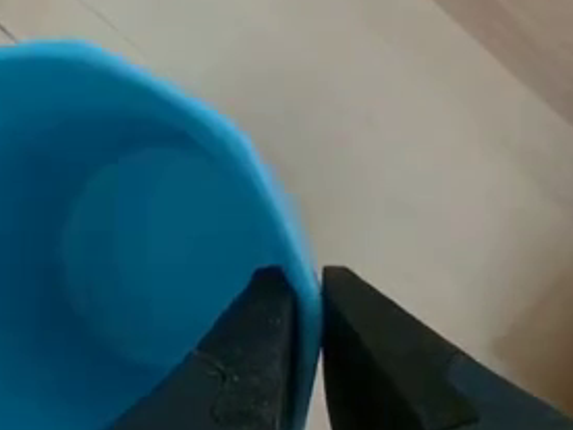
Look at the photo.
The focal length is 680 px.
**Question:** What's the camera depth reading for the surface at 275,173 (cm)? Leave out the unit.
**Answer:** 20.1

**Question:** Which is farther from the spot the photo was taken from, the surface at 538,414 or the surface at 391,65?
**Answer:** surface at 391,65

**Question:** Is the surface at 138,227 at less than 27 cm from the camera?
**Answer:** yes

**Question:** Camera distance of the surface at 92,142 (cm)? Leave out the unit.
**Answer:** 14.8

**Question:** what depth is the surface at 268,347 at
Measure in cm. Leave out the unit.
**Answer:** 7.7

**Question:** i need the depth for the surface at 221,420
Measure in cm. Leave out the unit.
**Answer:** 6.1

